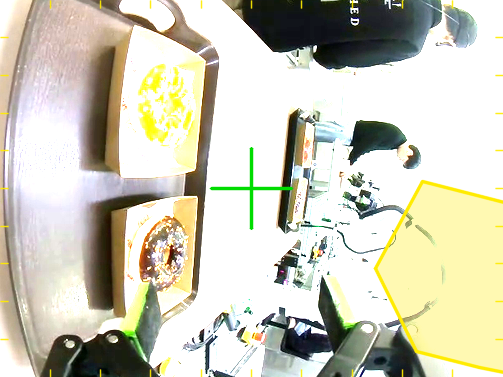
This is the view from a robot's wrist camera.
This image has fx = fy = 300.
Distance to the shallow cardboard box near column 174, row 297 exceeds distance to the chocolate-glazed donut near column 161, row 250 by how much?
How much farther the shallow cardboard box near column 174, row 297 is than the chocolate-glazed donut near column 161, row 250 from the camera: 0.05 m.
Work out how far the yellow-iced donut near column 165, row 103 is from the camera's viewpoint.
Relative to the camera, the yellow-iced donut near column 165, row 103 sits at a depth of 0.30 m.
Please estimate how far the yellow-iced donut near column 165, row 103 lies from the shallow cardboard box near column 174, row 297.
In the real scene, the yellow-iced donut near column 165, row 103 and the shallow cardboard box near column 174, row 297 are separated by 0.25 m, point to point.
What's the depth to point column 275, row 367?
From where the picture was taken, point column 275, row 367 is about 3.82 m away.
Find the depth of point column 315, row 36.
The camera's distance to point column 315, row 36 comes out to 0.82 m.
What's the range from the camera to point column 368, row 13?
The z-distance from the camera to point column 368, row 13 is 0.73 m.
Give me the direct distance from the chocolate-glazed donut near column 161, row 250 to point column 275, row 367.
As the crow flies, the chocolate-glazed donut near column 161, row 250 to point column 275, row 367 is 4.34 m.
